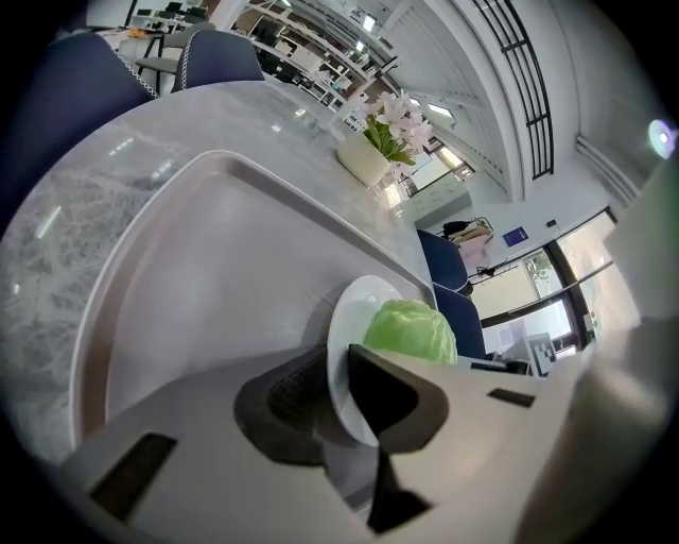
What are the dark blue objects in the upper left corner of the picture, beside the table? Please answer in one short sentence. They are chairs.
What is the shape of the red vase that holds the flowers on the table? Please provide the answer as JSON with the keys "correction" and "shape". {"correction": "The container holding the flowers is not red; it is a pale cream or white colour.", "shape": "rounded"}
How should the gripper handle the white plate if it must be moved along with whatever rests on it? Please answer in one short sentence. Grip the plate firmly by its rim and keep it level so that nothing slides off.
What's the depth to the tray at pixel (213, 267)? Depth: 0.09 metres.
